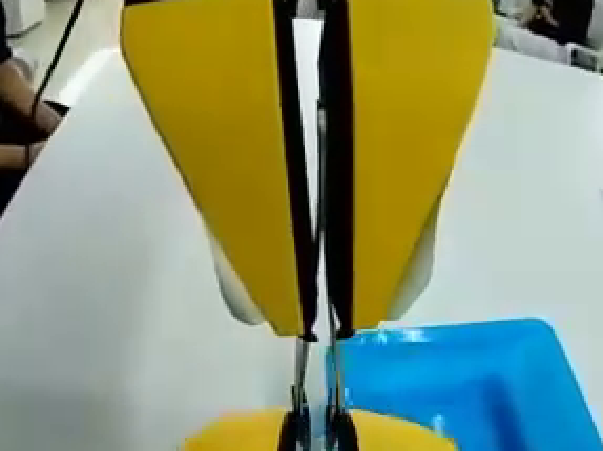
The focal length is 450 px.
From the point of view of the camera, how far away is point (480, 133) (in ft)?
1.520

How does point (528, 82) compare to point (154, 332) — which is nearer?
point (154, 332)

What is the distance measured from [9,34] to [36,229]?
10.866 feet

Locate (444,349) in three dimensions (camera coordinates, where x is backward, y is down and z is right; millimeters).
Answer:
(-203, 61, 69)

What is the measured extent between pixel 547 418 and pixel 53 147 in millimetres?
428

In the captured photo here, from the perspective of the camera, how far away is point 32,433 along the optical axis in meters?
0.180

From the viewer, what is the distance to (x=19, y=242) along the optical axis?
0.898 feet

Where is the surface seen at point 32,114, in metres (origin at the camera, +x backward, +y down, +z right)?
(-0.756, -0.218, -0.543)

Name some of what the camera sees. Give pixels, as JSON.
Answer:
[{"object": "tweezers", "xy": [301, 376]}]

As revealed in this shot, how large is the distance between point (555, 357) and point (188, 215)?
0.254m

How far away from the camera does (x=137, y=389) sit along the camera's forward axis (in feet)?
0.695

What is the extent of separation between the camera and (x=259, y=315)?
5.9 cm

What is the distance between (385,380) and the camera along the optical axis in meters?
0.213

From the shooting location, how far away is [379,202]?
0.056 metres

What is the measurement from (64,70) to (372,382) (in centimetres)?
250.7

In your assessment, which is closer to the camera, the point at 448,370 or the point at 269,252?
the point at 269,252

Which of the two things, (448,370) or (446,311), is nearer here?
(448,370)

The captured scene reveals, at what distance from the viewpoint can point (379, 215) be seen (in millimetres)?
56
